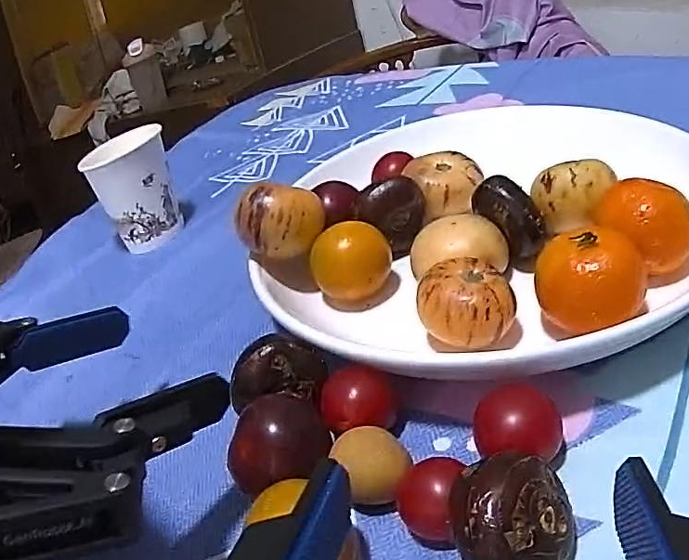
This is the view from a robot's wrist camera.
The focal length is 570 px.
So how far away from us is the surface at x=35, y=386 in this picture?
324mm

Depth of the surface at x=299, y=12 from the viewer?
1317mm

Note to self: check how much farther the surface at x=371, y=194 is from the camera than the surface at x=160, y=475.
49mm

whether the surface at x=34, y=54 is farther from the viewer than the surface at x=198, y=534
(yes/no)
yes

